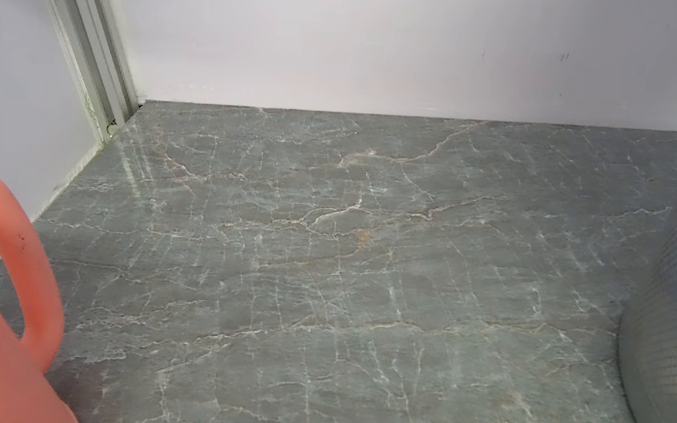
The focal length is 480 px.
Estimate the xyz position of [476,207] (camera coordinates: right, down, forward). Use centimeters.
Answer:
(9.2, -0.1, 32.6)

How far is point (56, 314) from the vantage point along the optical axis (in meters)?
0.214

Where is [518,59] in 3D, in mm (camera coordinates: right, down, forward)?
(145, -112, 411)

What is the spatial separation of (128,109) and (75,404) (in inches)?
12.69

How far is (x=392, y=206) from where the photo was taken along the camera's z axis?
0.330 meters

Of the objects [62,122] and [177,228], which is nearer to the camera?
[177,228]

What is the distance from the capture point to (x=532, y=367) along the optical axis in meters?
0.228

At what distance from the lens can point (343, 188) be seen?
346mm

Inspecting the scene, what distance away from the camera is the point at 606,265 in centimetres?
28.3

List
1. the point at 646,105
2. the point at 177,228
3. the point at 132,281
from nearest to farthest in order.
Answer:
the point at 132,281, the point at 177,228, the point at 646,105

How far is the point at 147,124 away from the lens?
0.425 metres

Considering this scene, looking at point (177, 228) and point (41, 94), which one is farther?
point (41, 94)

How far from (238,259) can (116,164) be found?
15.3cm

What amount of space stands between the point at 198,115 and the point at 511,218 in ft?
0.906

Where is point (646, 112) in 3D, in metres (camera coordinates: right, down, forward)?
(0.255, -0.074, 0.417)

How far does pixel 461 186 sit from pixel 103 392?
0.253 meters

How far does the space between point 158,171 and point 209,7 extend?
14.7 centimetres

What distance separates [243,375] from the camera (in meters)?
0.227

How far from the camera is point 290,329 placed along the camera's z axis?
0.816 feet

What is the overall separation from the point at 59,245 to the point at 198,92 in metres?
0.211

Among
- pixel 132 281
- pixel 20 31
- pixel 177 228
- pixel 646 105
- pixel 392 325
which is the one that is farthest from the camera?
pixel 646 105

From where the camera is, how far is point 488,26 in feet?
1.317

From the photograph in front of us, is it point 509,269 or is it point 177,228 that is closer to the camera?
point 509,269
